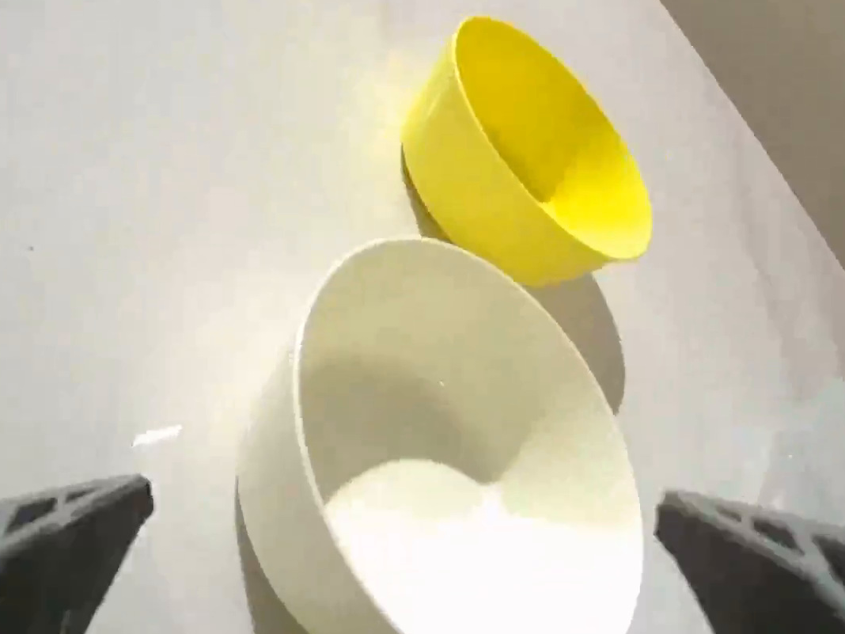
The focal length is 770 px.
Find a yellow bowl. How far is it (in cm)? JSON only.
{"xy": [535, 137], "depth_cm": 36.7}
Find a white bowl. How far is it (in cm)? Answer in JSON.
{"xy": [437, 491], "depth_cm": 23.0}
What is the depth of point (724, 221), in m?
0.562
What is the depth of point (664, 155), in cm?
54.1
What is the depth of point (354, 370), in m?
0.229
